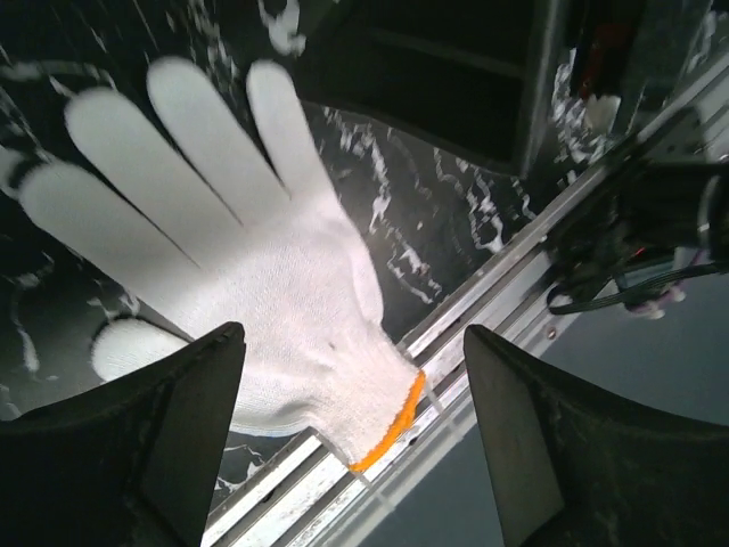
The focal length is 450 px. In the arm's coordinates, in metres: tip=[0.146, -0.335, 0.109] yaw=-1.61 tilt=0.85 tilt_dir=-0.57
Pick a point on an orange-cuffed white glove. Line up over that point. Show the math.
Orange-cuffed white glove: pixel (251, 262)
Spot straight below the gripper: (264, 288)
Offset right in the picture ~ -0.007 m
Offset up in the picture ~ 0.014 m
Picture right, in the arm's axes = (cos(yaw), sin(yaw)) = (cos(-1.61), sin(-1.61)) = (-0.039, -0.999)
Picture up, in the arm's axes = (-sin(yaw), cos(yaw)) = (0.999, -0.039)
Move = offset right * picture right + offset up * picture up = -0.007 * (-0.039, -0.999) + 0.014 * (0.999, -0.039) = (0.014, 0.006) m
Goal = tip + move = (0.146, -0.335) + (0.014, 0.006) = (0.160, -0.329) m
Length of the move = sqrt(0.014**2 + 0.006**2) = 0.015 m
Lined up before the move (within 0.02 m)? 0.015 < 0.02, so yes
